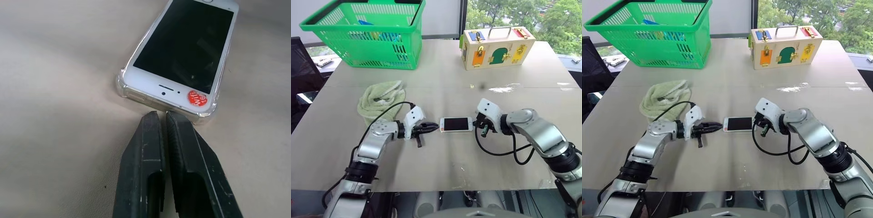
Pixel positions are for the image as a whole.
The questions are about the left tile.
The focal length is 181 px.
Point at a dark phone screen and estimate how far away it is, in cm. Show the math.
Pixel: (187, 45)
Edges: (155, 29), (221, 53)
Span in pixels = √((221 - 155)² + (53 - 29)²) = 70 px
Physical span ≈ 4.9 cm
Depth = focal length · physical span / span in pixels = 181 · 4.9 / 70 = 12.7 cm
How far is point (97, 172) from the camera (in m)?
0.087
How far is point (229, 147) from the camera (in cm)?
9.9
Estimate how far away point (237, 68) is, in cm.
12.5
